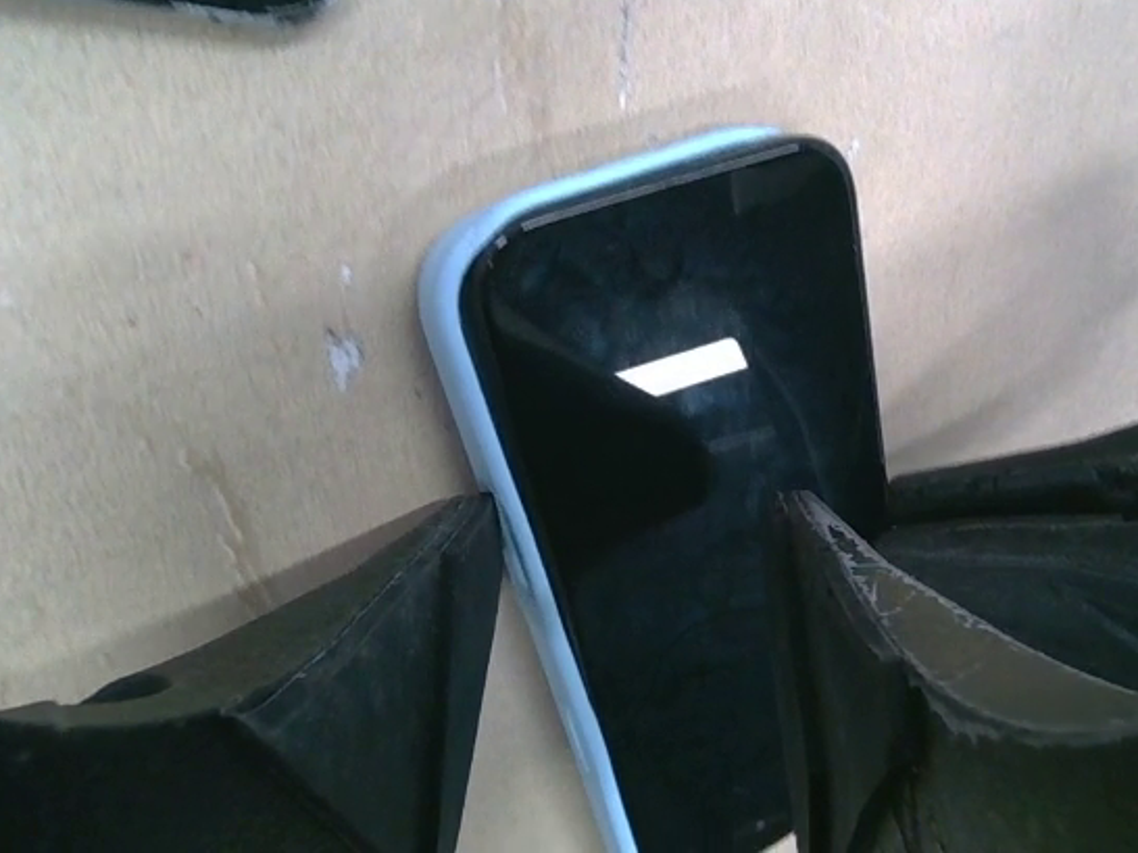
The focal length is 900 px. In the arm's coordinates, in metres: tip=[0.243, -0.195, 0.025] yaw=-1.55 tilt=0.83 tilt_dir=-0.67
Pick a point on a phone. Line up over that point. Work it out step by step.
Phone: at (642, 301)
Where the gripper would land: (625, 505)
Gap right in the image: about 0.003 m
Gap up in the image: about 0.035 m
Image right, in the arm's axes = (cos(yaw), sin(yaw)) = (cos(-1.55), sin(-1.55)) = (0.021, -1.000)
Image up, in the arm's axes = (-sin(yaw), cos(yaw)) = (1.000, 0.021)
Move = gap right * image right + gap up * image up = 0.003 * (0.021, -1.000) + 0.035 * (1.000, 0.021) = (0.035, -0.002) m
Target = tip + move = (0.243, -0.195) + (0.035, -0.002) = (0.278, -0.197) m
Distance to move = sqrt(0.035^2 + (-0.002)^2) = 0.035 m
Lined up before the move (within 0.02 m)? 0.035 >= 0.02, so no
